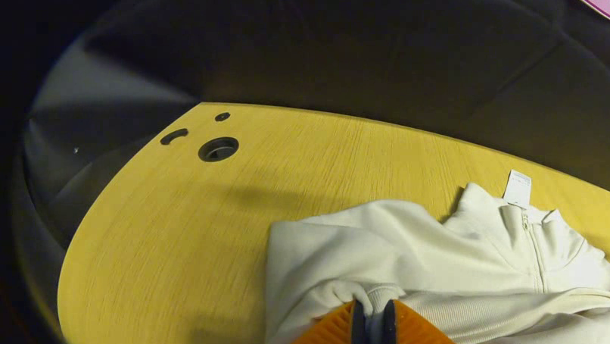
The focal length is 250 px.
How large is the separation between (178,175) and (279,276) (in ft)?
0.65

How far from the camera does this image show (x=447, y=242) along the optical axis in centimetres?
16.7

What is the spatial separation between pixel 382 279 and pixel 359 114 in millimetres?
271

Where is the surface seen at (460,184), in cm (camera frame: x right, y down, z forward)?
(18.3, 1.3, 24.4)

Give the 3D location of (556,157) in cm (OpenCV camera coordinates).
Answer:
(41.2, -5.1, 24.2)

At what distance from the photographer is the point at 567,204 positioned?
0.686ft

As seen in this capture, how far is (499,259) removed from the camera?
5.97 inches

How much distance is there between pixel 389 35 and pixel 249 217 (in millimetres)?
257

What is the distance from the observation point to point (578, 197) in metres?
0.22

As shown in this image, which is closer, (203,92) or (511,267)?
(511,267)

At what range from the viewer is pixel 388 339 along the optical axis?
0.08 meters

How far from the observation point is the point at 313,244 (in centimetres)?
17.5

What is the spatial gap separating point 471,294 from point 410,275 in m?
0.06

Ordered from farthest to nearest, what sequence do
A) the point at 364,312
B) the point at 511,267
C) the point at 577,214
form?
the point at 577,214, the point at 511,267, the point at 364,312

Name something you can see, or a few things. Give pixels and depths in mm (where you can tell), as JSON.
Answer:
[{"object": "cream zip-neck garment", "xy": [496, 258], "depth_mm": 152}, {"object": "white tag", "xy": [518, 189]}, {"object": "wooden table", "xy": [194, 228], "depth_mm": 221}]

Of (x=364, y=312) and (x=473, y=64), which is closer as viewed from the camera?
(x=364, y=312)

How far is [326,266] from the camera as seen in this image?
0.15 m

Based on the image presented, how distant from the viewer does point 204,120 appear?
366 mm
